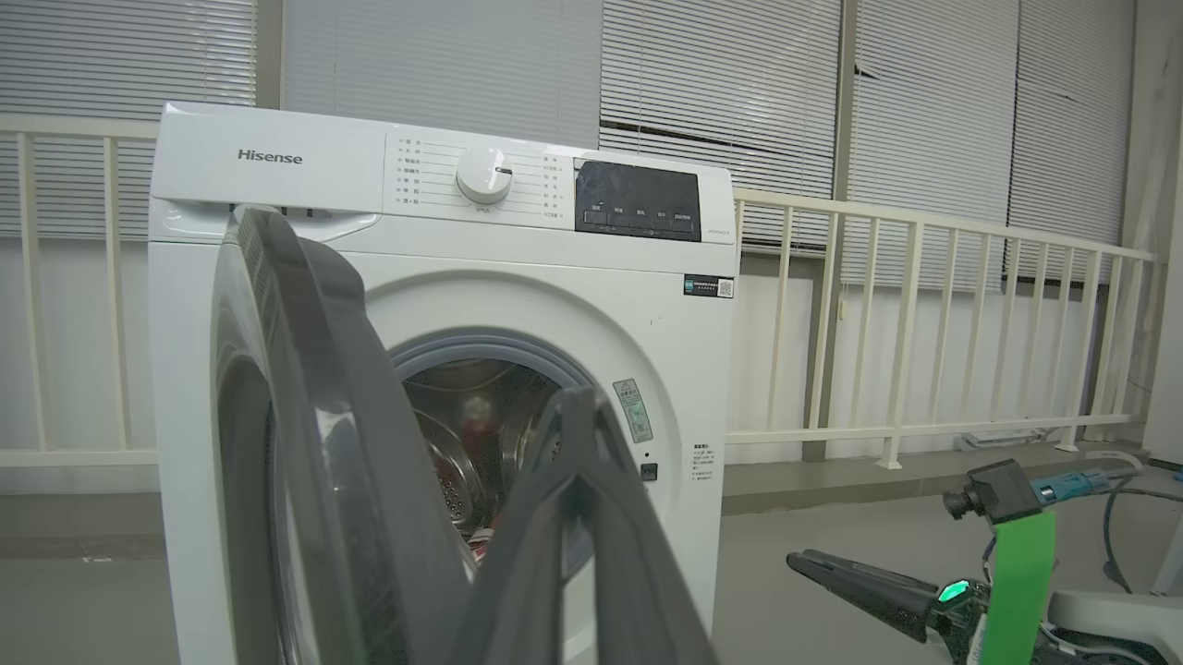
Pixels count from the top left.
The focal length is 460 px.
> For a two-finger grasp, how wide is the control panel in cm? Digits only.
8.1
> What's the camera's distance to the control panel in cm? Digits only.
49.5
